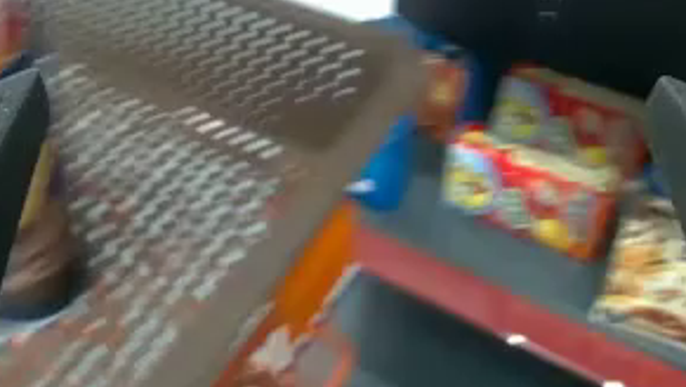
(1) Estimate depth: the spot at column 515, row 152. Measure in cm.
Solution: 74.5
(2) Which lies at the greater depth: the spot at column 175, row 55 or the spot at column 531, row 204?
Solution: spot at column 531, row 204
(3) What's the length of the vector from the spot at column 210, row 17 to the spot at column 175, row 55? Measure in cm.
Solution: 3.6
(4) Quick one: the spot at column 210, row 17 or the spot at column 486, row 81, which is farther out from the camera?
Solution: spot at column 486, row 81
(5) How far into the scene is the spot at column 284, row 67, counting from the camera? Measure in cm.
Solution: 41.9
(6) What's the 3D distance the spot at column 284, row 67 to the spot at column 531, row 204? Measure in cm.
Solution: 40.6
(7) For this image, determine the depth of the spot at column 215, row 213. Measure in cm.
Solution: 40.1
